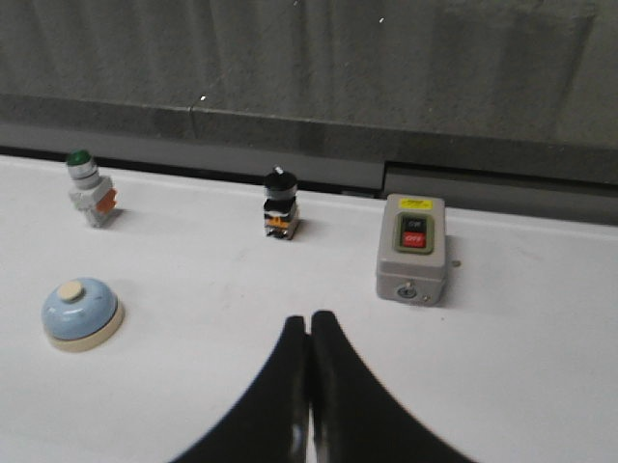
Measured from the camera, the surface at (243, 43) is 27.8 inches away.
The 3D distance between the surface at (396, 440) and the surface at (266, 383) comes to 1.0 inches.
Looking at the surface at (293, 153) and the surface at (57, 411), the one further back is the surface at (293, 153).
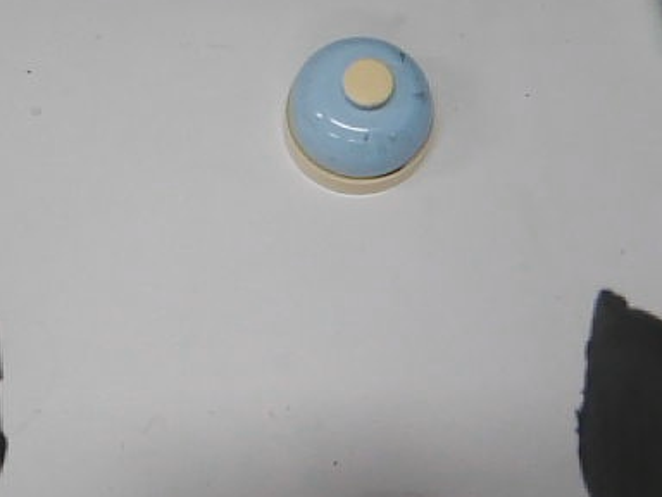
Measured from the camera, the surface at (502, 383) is 13.3 inches away.
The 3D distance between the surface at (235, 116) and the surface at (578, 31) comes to 6.2 inches.
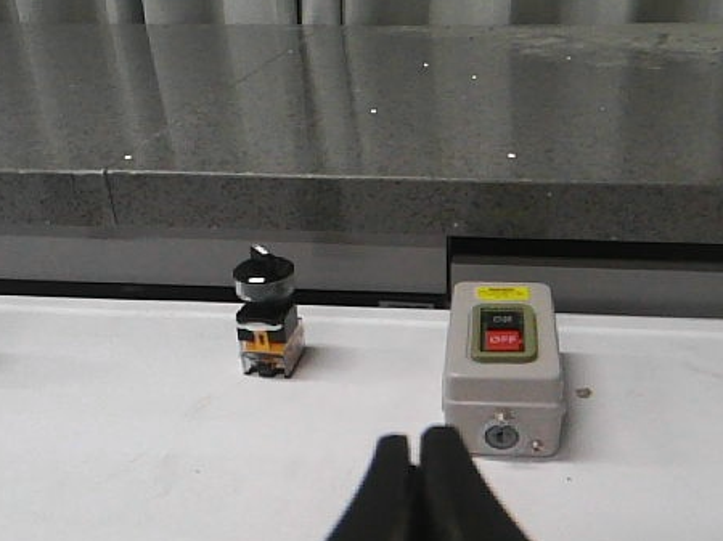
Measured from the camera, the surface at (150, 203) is 20.7 inches away.
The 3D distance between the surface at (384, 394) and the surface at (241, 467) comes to 3.7 inches.
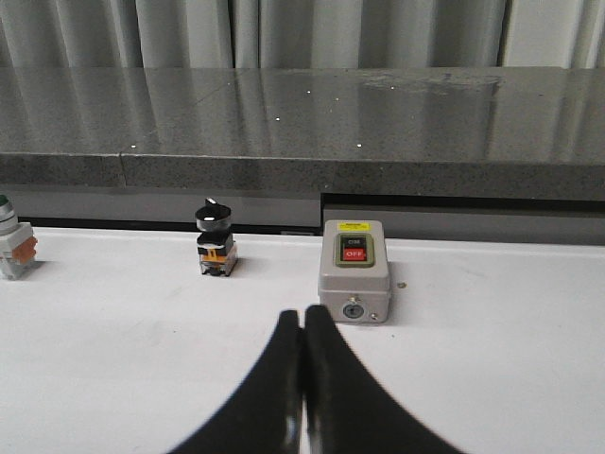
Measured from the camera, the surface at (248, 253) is 19.8 inches away.
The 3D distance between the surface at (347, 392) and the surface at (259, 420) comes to 0.6 inches.
